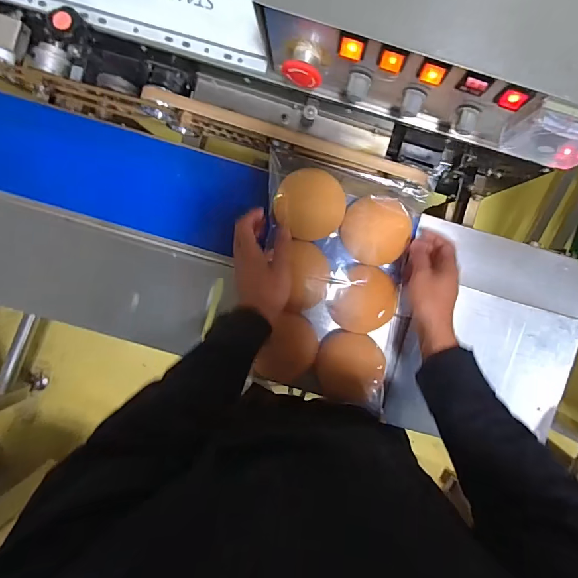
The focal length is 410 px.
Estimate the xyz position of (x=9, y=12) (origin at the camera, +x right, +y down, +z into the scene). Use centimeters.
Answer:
(-32.4, -32.7, 49.7)

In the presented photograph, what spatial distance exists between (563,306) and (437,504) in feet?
1.145

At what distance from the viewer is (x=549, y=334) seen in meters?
0.572

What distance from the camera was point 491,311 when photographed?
1.925 feet

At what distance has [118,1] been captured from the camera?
45.9cm

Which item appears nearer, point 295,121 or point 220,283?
point 295,121

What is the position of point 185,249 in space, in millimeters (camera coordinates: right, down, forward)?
(-150, -62, 630)

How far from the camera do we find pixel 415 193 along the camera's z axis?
542 millimetres

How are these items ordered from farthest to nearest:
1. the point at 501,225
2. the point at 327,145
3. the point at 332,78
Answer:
the point at 501,225
the point at 327,145
the point at 332,78

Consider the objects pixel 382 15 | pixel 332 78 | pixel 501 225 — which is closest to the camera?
pixel 382 15

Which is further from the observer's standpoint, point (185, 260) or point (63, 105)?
point (63, 105)

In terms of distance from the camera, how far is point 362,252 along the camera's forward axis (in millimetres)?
547

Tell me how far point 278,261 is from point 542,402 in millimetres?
440

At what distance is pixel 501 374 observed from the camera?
58.3 cm

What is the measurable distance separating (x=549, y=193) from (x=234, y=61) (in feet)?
3.803

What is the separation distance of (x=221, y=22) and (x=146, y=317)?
0.402 m

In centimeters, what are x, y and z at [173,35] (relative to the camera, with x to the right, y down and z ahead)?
(-12.7, -28.8, 46.1)

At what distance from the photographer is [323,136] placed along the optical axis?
50.7 cm

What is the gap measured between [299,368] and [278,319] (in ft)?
0.248

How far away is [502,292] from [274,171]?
378 millimetres

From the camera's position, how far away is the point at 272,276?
1.646 feet

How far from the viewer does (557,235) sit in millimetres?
1205

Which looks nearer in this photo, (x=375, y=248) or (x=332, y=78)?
(x=332, y=78)
